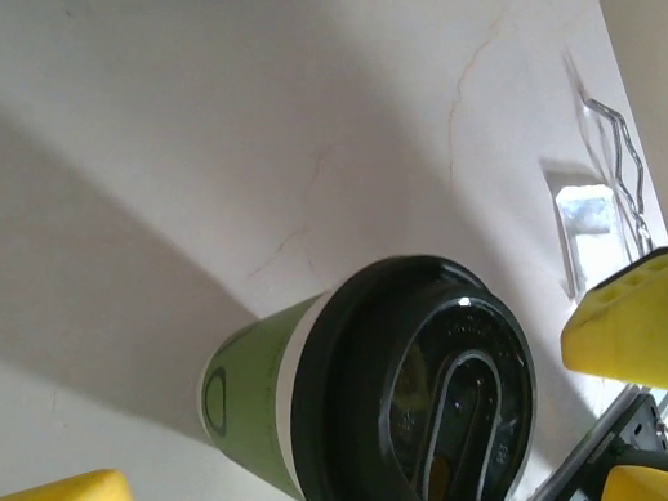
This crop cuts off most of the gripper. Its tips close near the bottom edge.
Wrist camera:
Query: Quick sanity check: is the cup at (x=267, y=397) closer than 0.1 m to the end effector tips? True or false?
Result: True
